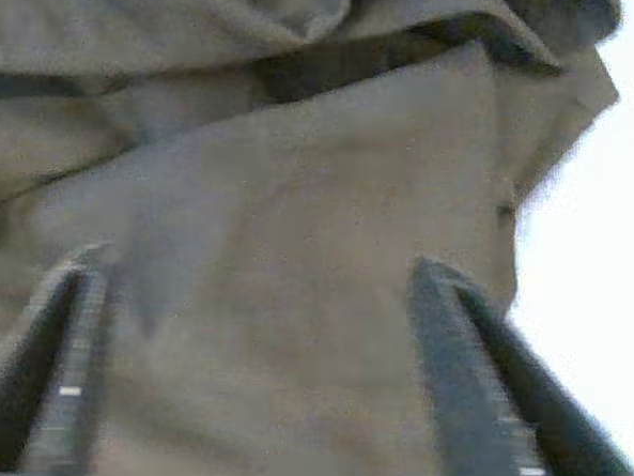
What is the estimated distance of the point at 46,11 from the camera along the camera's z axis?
0.146 metres

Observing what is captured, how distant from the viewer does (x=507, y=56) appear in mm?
169

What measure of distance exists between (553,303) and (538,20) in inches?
3.00

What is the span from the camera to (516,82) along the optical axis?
17.4 centimetres

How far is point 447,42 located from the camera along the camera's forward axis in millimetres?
165

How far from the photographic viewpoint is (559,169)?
0.651ft

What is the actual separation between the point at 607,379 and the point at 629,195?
51 mm

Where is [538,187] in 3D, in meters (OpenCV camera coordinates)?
(0.058, -0.013, 0.197)

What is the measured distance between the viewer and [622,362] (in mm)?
205

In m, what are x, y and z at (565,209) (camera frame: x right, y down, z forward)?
(0.065, -0.007, 0.200)

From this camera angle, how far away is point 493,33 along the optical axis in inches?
6.49

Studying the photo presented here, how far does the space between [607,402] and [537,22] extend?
10.7 centimetres

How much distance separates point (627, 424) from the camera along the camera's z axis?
8.10 inches

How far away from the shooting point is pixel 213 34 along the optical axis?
15.0 cm

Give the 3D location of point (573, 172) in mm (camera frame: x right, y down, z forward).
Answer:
(67, -17, 199)
